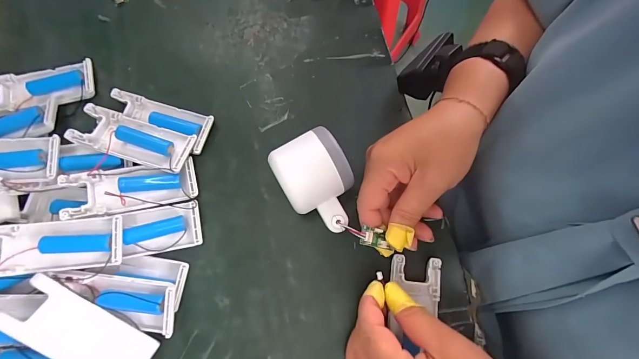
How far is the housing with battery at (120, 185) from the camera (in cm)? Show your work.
Edge pixels: (57, 212), (198, 190)
Physical size ≈ 12.6 cm
Size in pixels = √((198 - 57)² + (212 - 190)²) = 143 px
Focal length ≈ 320 px
Distance from the camera = focal length · physical size / size in pixels = 320 · 12.6 / 143 = 28.2 cm
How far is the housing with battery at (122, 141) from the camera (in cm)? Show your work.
Edge pixels: (65, 130), (182, 167)
Physical size ≈ 11.2 cm
Size in pixels = √((182 - 65)² + (167 - 130)²) = 123 px
Distance from the camera = focal length · physical size / size in pixels = 320 · 11.2 / 123 = 29.1 cm
